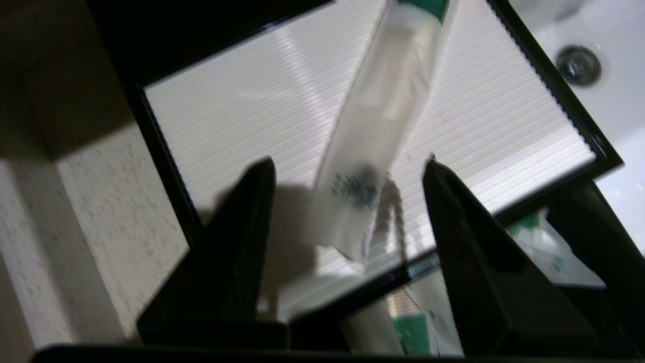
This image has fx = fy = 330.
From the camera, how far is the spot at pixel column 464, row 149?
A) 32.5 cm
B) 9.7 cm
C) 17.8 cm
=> C
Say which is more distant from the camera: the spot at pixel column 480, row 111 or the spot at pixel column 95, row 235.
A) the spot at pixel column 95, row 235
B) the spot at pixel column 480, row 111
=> A
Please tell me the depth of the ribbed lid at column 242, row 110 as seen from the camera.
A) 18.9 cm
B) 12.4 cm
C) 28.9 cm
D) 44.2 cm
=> A
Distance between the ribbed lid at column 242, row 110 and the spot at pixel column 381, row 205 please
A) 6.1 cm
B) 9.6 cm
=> B
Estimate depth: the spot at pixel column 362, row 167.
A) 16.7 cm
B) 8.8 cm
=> A
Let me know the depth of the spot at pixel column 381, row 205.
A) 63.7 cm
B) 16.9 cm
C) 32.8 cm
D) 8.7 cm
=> B
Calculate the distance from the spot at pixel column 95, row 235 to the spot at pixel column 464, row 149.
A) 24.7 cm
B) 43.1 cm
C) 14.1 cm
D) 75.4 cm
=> A
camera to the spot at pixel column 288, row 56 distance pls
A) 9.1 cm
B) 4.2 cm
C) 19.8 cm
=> C
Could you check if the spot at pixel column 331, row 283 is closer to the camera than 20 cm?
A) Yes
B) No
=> A
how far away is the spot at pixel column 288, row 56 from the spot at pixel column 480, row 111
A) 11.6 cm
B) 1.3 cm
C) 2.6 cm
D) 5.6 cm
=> A
